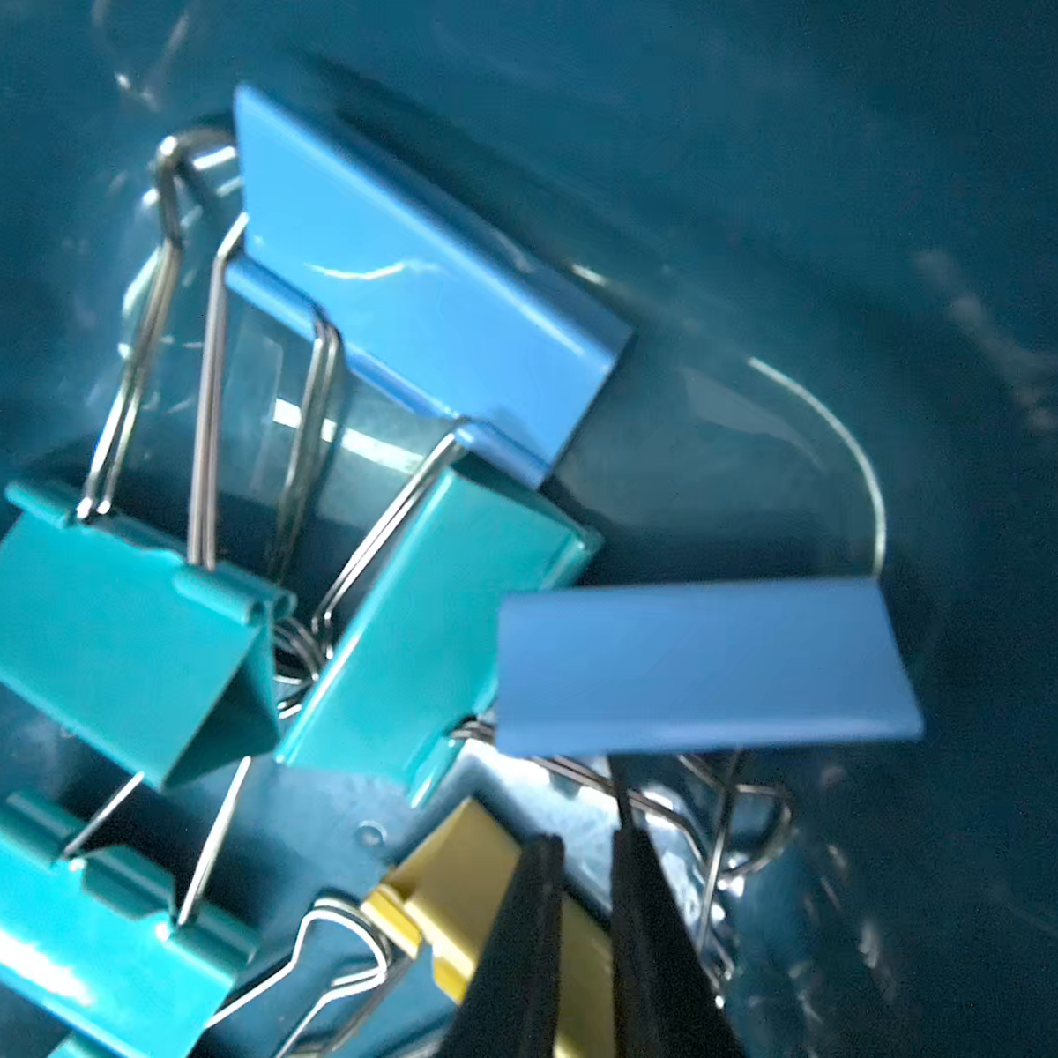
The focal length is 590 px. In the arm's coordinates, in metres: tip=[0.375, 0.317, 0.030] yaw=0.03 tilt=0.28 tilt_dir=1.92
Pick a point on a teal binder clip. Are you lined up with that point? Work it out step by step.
Teal binder clip: at (105, 619)
Spot straight below the gripper: (586, 823)
Error right in the picture ≈ -0.072 m
Error up in the picture ≈ 0.038 m
Picture right, in the arm's axes = (cos(yaw), sin(yaw)) = (cos(0.03), sin(0.03)) = (1.000, 0.030)
Picture up, in the arm's axes = (-sin(yaw), cos(yaw)) = (-0.030, 1.000)
Move = error right × picture right + error up × picture up = -0.072 × (1.000, 0.030) + 0.038 × (-0.030, 1.000) = (-0.073, 0.036) m
Goal = tip + move = (0.375, 0.317) + (-0.073, 0.036) = (0.302, 0.353) m
Distance to move = √((-0.073)² + 0.036²) = 0.081 m
Lined up (within 0.02 m)? 0.081 ≥ 0.02, so no
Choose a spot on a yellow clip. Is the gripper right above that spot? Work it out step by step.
Yellow clip: at (435, 901)
Spot straight below the gripper: (586, 823)
Error right in the picture ≈ -0.022 m
Error up in the picture ≈ -0.001 m
Picture right, in the arm's axes = (cos(yaw), sin(yaw)) = (cos(0.03), sin(0.03)) = (1.000, 0.030)
Picture up, in the arm's axes = (-sin(yaw), cos(yaw)) = (-0.030, 1.000)
Move = error right × picture right + error up × picture up = -0.022 × (1.000, 0.030) + (-0.001) × (-0.030, 1.000) = (-0.022, -0.002) m
Goal = tip + move = (0.375, 0.317) + (-0.022, -0.002) = (0.353, 0.315) m
Distance to move = √((-0.022)² + (-0.002)²) = 0.022 m
Lined up (within 0.02 m)? 0.022 ≥ 0.02, so no
